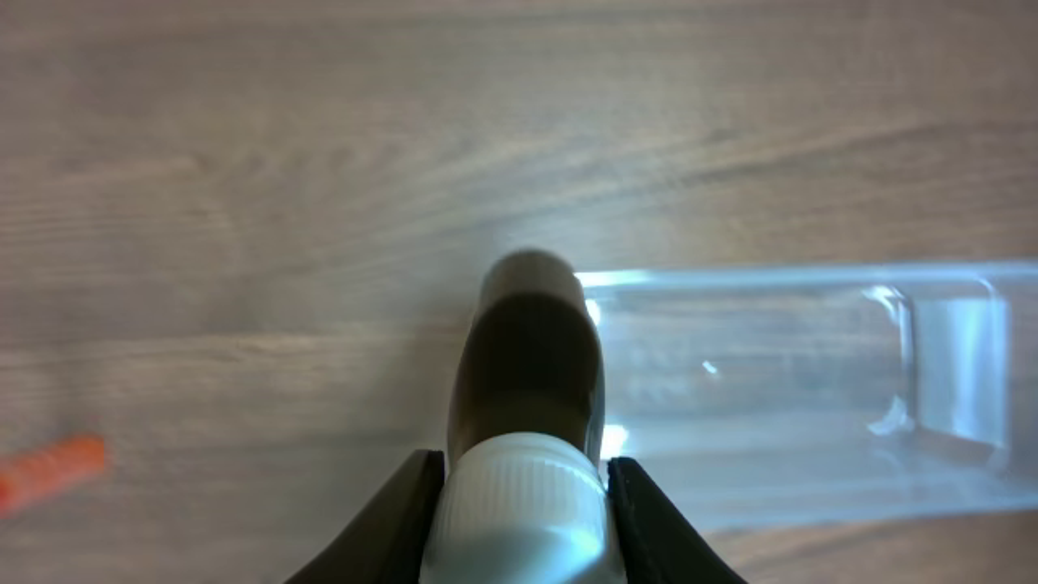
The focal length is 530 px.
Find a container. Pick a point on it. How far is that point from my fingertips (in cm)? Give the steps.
Where the fingertips would meet: at (515, 480), depth ≈ 9.5 cm
Container: at (823, 396), depth ≈ 37.7 cm
Forward = object depth - fingertip depth = 37.7 - 9.5 = 28.2 cm
Right of the fingertips ≈ 21.8 cm
Down from the fingertips ≈ 4.1 cm
Straight-line distance = √(forward² + right² + down²) = √(28.2² + 21.8² + 4.1²) = 35.9 cm
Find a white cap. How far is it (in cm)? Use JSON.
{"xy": [524, 529], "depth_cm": 6.9}
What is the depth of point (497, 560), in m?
0.07
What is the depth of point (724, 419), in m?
0.37
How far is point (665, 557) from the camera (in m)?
0.06
